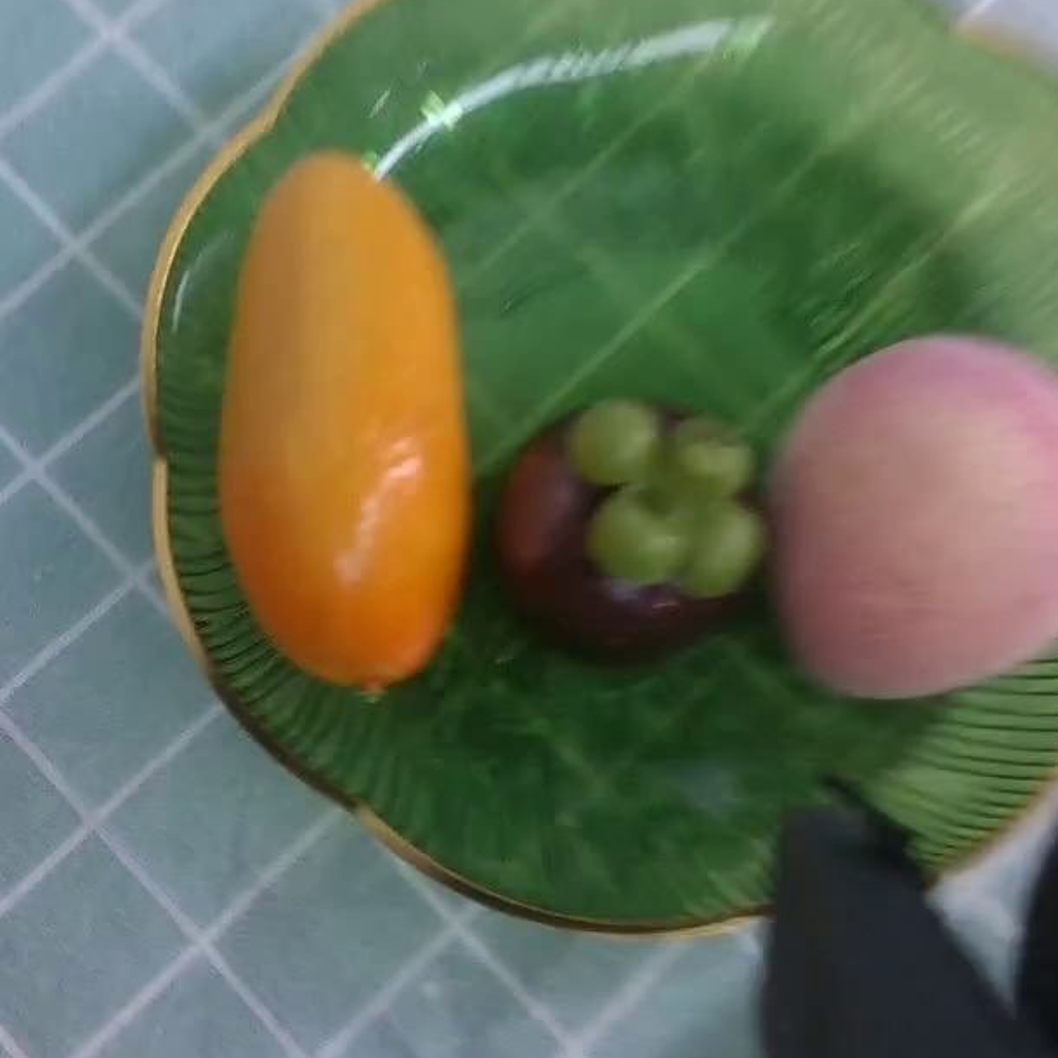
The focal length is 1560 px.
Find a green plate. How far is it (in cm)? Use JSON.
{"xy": [744, 179], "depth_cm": 42.0}
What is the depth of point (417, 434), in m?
0.34
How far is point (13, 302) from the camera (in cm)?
42.6
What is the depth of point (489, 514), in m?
0.40
